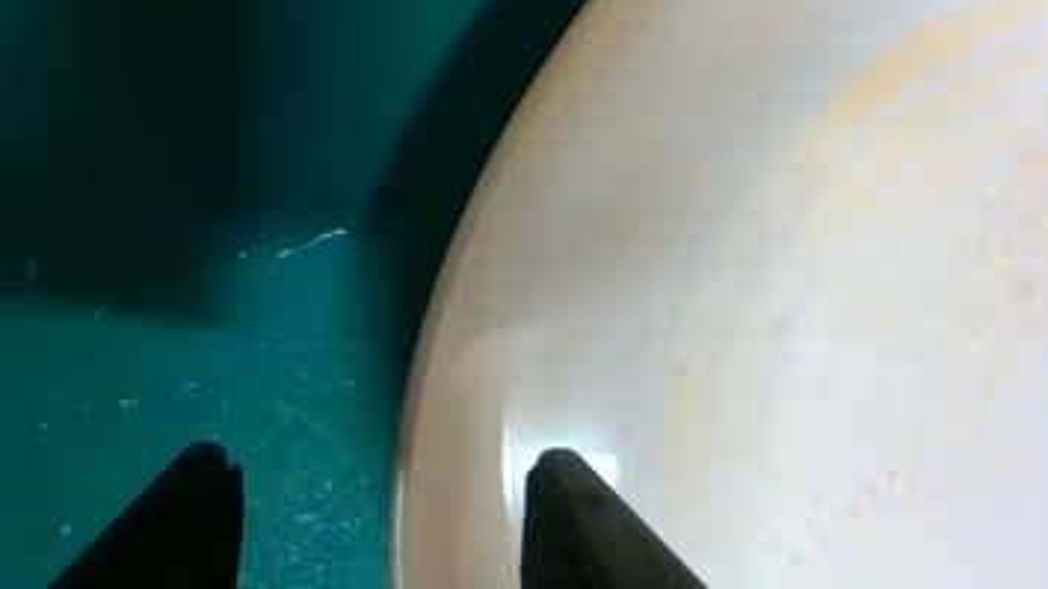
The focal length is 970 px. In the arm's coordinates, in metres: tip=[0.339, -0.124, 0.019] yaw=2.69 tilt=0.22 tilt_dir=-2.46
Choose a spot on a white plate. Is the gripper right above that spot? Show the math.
White plate: pixel (889, 258)
Where the gripper would land: (357, 376)
Error right in the picture: about 0.066 m
Error up in the picture: about 0.015 m
Picture right, in the arm's axes = (cos(yaw), sin(yaw)) = (cos(2.69), sin(2.69)) = (-0.900, 0.436)
Picture up, in the arm's axes = (-sin(yaw), cos(yaw)) = (-0.436, -0.900)
Move = error right * picture right + error up * picture up = 0.066 * (-0.900, 0.436) + 0.015 * (-0.436, -0.900) = (-0.066, 0.015) m
New position = tip + move = (0.339, -0.124) + (-0.066, 0.015) = (0.273, -0.109) m
Distance to move = sqrt((-0.066)^2 + 0.015^2) = 0.068 m
Lined up (within 0.02 m)? 0.068 >= 0.02, so no
